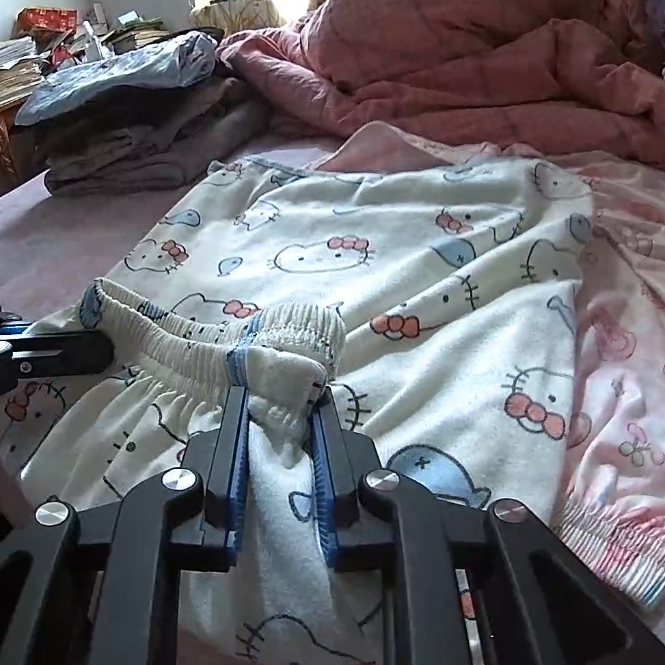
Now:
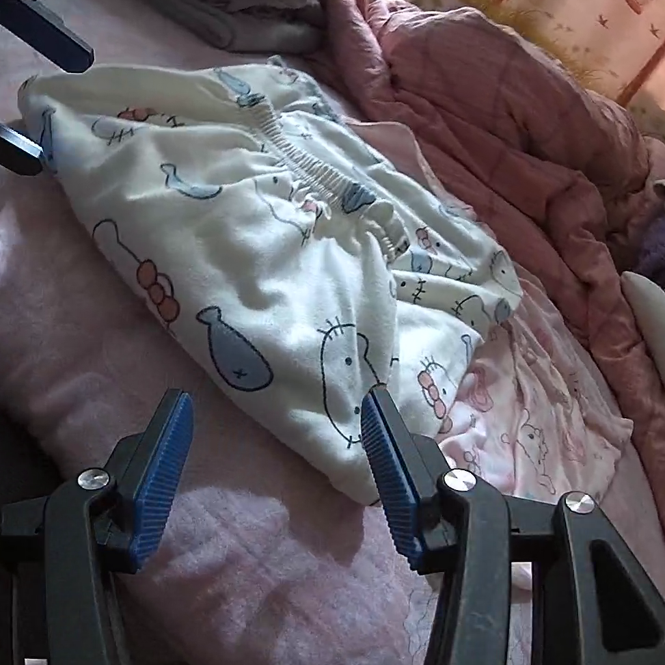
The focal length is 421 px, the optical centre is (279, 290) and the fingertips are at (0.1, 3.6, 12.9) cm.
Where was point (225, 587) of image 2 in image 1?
out of view
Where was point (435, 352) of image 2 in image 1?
[517, 358]
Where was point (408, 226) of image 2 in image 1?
[425, 226]
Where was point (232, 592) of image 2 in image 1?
out of view
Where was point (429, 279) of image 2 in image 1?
[474, 268]
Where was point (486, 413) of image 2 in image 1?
[632, 357]
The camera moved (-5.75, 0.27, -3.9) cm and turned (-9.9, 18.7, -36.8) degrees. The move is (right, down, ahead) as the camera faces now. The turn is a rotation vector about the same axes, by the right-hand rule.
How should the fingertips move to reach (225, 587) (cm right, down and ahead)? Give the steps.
Same point in image 1: out of view, so can't triangulate
Estimated depth ≈ 11.2 cm
Right of the camera ≈ -1.8 cm
Down from the camera ≈ 9.8 cm
From the fingertips = (right, down, depth) - fingertips = (-1.8, 9.8, 11.2) - (0.1, 3.6, 12.9) = (-1.9, 6.2, -1.7) cm
Would the fingertips close on that exact spot? no
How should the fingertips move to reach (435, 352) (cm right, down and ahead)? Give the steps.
Same point in image 1: (517, 358)
Lens distortion: noticeable, but triangulation still works here
With the camera's turn undone = (517, 358) rotated by (9.9, -18.7, 36.8) degrees = (309, 358)
Disparity in x = 309 - 435 = -126 px
Pixels from centre = 309 - 279 = 30 px
Depth = (focal length * move right - pixels from centre * move ahead) / disparity = (421 * (-5.75) - 30 * (-3.9)) / (-126) = (-2420.75 - (-117)) / (-126) = -2303.75 / (-126) = 18.3 cm
Right of the camera ≈ 7.2 cm
Down from the camera ≈ 2.9 cm
From the fingertips = (right, down, depth) - fingertips = (7.2, 2.9, 18.3) - (0.1, 3.6, 12.9) = (7.1, -0.7, 5.4) cm
Would the fingertips close on that exact spot? no
